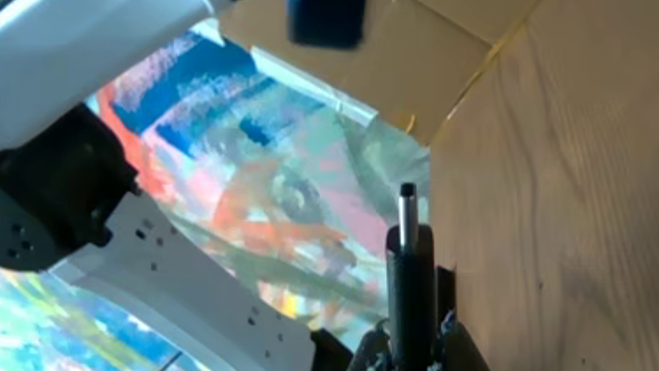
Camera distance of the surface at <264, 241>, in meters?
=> 1.209 m
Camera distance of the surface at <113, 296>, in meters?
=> 0.388 m
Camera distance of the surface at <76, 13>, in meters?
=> 0.265 m
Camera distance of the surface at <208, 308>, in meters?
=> 0.419 m
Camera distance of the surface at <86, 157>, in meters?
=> 0.376 m
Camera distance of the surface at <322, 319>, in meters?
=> 1.321 m
